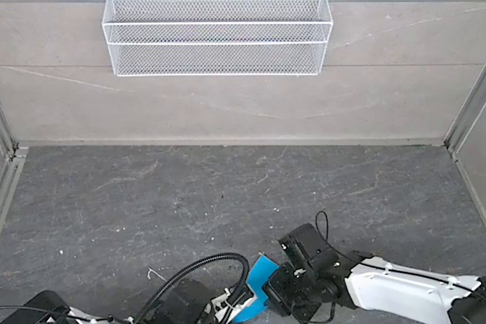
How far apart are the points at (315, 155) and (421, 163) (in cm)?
26.9
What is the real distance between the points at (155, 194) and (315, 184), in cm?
39.1
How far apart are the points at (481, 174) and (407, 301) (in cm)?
77.1
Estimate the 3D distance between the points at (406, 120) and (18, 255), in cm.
101.1
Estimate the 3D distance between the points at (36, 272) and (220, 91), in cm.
59.6
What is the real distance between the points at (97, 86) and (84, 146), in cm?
18.2
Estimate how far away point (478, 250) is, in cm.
103.5
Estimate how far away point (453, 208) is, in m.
1.114
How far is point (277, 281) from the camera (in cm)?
83.9
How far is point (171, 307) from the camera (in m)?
0.719
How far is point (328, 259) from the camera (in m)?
0.747
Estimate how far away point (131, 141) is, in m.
1.266
